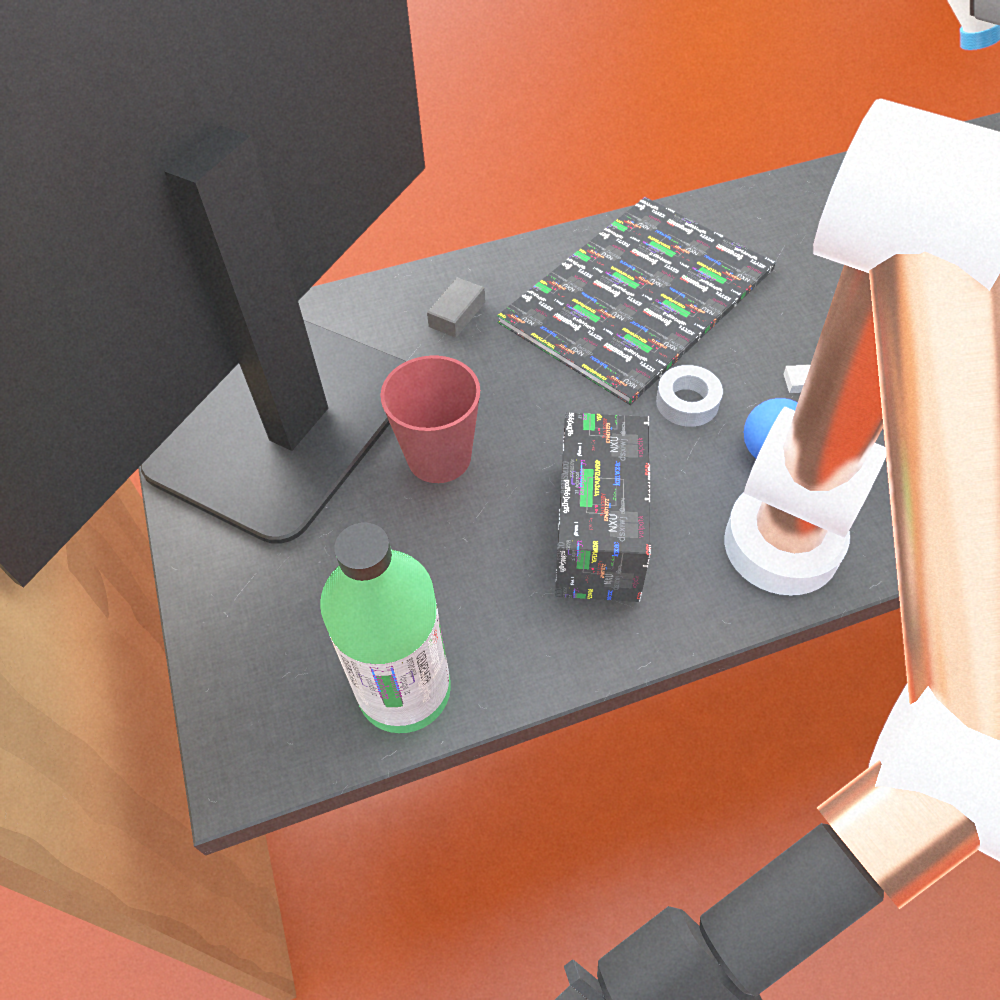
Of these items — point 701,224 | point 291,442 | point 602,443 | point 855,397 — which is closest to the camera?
point 855,397

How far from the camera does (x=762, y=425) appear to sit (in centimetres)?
72.1

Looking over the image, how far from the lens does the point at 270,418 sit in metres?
0.740

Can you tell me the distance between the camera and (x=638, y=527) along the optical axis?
63.8cm

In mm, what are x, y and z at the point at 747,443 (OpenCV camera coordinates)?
(207, -47, 739)

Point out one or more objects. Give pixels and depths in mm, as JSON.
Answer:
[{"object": "book", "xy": [636, 298], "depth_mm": 863}, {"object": "block", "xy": [456, 307], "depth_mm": 845}]

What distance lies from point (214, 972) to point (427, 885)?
36.2cm

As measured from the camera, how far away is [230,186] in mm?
573

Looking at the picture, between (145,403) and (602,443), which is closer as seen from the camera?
(145,403)

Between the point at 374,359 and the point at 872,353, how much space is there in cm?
49.0

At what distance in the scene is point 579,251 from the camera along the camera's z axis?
90.4 cm

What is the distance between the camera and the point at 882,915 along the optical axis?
1.122m

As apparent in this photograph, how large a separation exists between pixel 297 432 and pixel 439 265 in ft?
0.861

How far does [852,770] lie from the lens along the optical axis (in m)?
1.226

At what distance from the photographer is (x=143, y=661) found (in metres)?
0.867

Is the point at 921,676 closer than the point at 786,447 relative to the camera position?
Yes

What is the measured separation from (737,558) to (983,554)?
314 mm

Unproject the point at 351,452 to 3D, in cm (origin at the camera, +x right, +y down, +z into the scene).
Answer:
(-12.8, -4.1, 76.4)
